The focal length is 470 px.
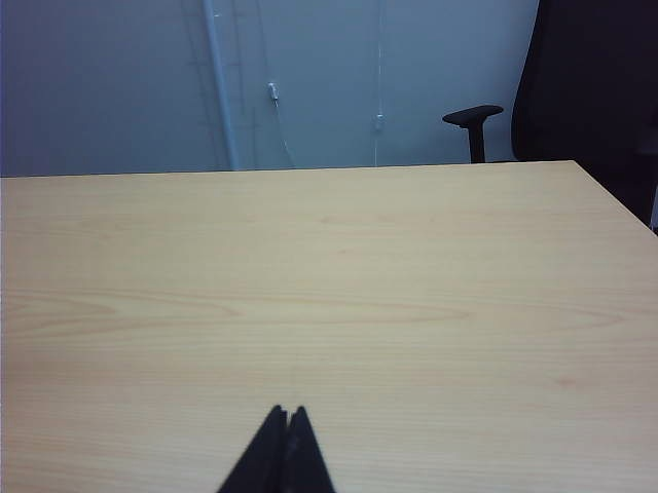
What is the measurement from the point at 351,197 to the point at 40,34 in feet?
5.55

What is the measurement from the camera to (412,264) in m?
0.46

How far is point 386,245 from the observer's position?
50.0 centimetres

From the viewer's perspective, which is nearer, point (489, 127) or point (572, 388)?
point (572, 388)

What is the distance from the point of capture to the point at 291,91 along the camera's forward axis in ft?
5.98

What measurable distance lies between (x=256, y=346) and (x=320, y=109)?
1614mm

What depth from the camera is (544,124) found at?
170.7 centimetres

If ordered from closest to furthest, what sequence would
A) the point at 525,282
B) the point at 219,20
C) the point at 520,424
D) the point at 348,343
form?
1. the point at 520,424
2. the point at 348,343
3. the point at 525,282
4. the point at 219,20

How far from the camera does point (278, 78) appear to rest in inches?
70.84

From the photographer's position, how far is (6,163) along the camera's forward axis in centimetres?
195.5

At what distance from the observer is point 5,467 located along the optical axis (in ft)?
0.92

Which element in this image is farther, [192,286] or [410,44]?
[410,44]

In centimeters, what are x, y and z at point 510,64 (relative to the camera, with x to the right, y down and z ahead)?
(66.5, -68.6, 178.1)

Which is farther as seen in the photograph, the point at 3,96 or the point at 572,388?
the point at 3,96

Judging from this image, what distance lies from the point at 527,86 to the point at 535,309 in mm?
1592

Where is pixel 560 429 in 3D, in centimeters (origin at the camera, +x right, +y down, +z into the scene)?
(13.5, 11.1, 28.1)

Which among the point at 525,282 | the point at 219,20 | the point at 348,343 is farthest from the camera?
the point at 219,20

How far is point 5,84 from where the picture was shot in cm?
180.0

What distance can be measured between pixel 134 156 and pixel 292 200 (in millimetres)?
1563

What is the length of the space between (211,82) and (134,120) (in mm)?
357

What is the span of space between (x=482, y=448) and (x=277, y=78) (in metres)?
1.73

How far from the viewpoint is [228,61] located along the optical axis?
5.802 ft

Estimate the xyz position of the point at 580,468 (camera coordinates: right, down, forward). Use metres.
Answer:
(0.135, 0.123, 0.258)
